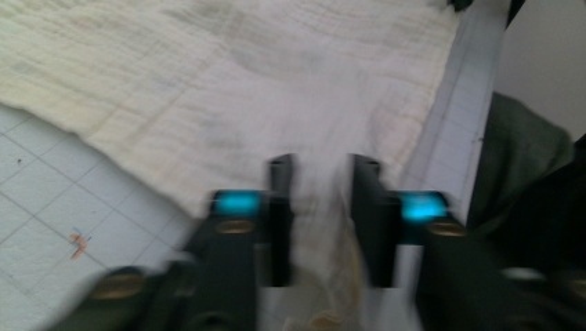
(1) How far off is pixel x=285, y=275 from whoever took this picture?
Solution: The estimated depth of pixel x=285, y=275 from the camera is 3.4 inches.
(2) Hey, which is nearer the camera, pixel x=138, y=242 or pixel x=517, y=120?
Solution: In the depth comparison of pixel x=138, y=242 and pixel x=517, y=120, the closer one is pixel x=138, y=242.
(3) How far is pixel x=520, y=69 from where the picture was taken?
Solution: Pixel x=520, y=69 sits 31.2 inches from the camera.
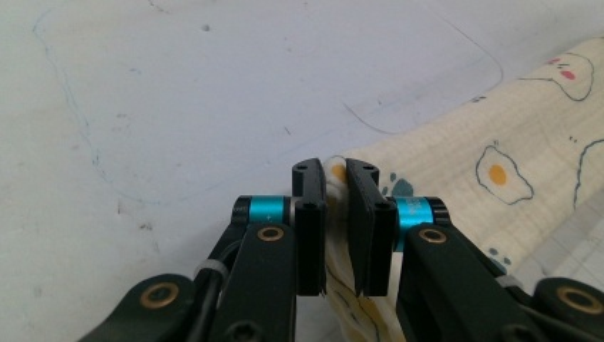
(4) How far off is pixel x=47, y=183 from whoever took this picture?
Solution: The estimated depth of pixel x=47, y=183 from the camera is 5.4 inches.
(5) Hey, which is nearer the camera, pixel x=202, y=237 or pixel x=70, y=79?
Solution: In the depth comparison of pixel x=202, y=237 and pixel x=70, y=79, the closer one is pixel x=202, y=237.
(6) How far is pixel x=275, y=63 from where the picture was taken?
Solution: Pixel x=275, y=63 sits 7.9 inches from the camera.
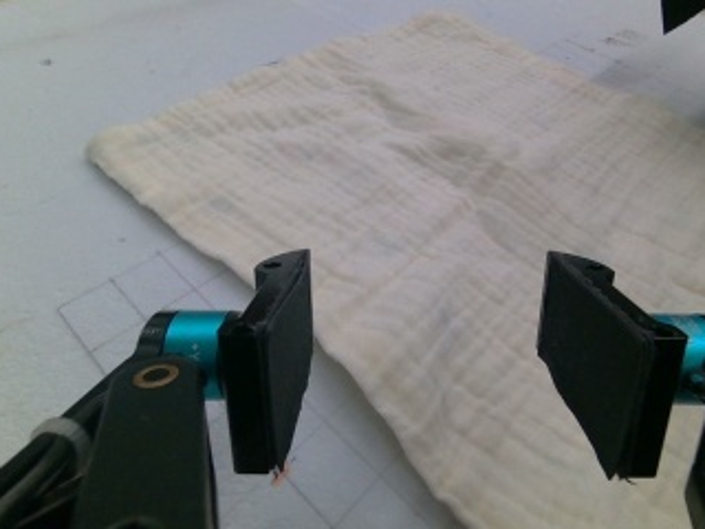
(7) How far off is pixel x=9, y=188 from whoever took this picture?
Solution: The estimated depth of pixel x=9, y=188 from the camera is 8.3 inches.
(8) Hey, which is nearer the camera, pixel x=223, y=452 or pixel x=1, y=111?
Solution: In the depth comparison of pixel x=223, y=452 and pixel x=1, y=111, the closer one is pixel x=223, y=452.
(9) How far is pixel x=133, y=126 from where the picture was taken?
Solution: Pixel x=133, y=126 sits 9.8 inches from the camera.
